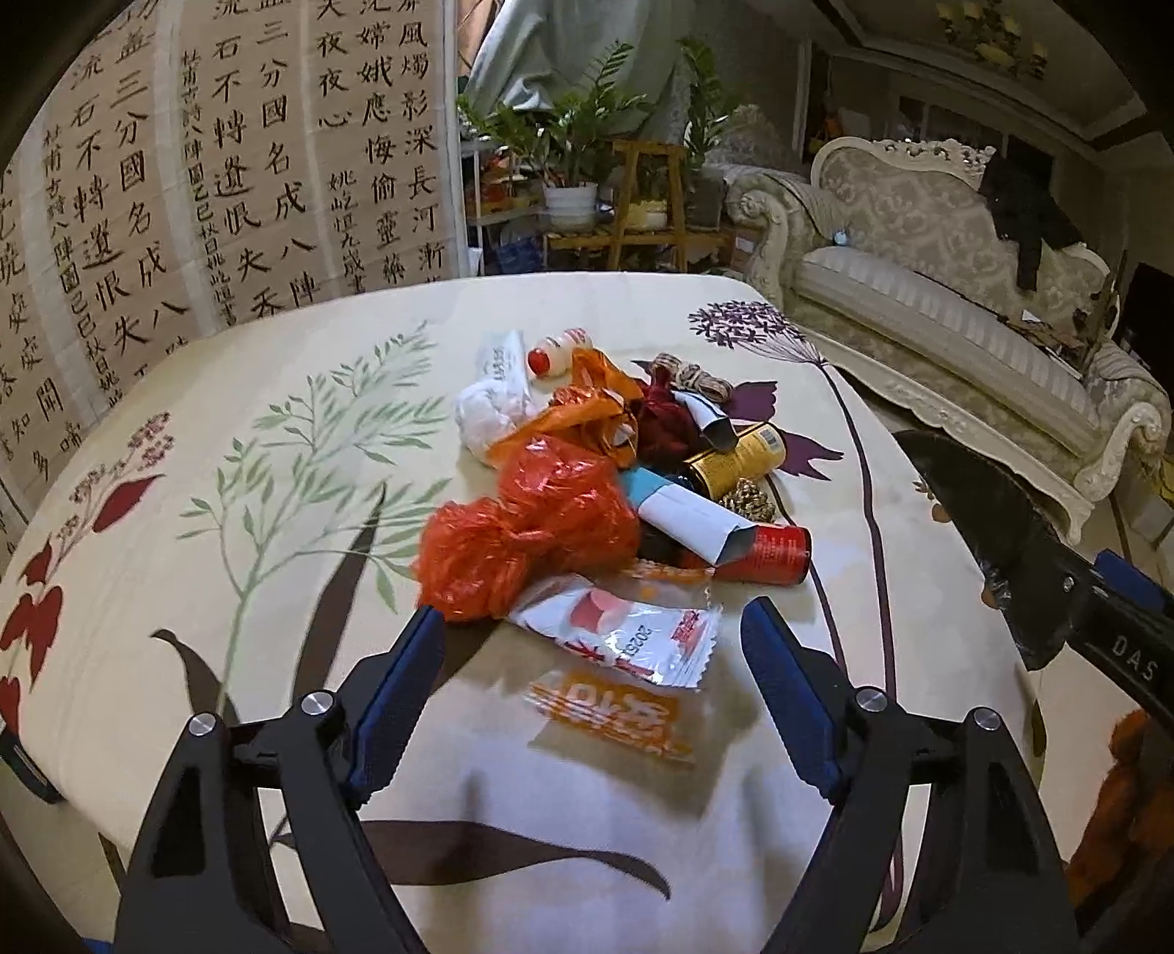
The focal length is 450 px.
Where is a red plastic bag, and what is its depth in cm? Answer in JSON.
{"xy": [564, 514], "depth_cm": 14.8}
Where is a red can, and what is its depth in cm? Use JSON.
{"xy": [780, 555], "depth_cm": 16.0}
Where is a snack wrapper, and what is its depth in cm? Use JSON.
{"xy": [658, 643], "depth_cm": 12.3}
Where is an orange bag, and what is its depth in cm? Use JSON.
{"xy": [588, 412], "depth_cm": 17.5}
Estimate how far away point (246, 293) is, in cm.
63.9
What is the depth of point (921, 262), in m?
1.37
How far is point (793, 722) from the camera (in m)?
0.08
